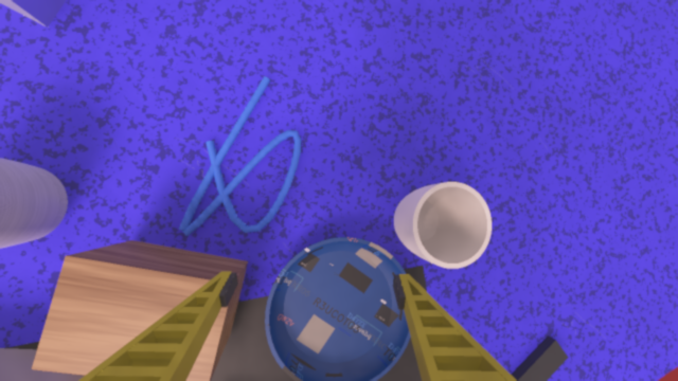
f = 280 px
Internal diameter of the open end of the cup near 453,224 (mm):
44
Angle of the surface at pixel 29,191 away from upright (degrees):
3
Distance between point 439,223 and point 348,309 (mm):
89
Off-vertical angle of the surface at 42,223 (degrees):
5
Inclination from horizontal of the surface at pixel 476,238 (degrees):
89
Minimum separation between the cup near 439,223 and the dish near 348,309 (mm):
11
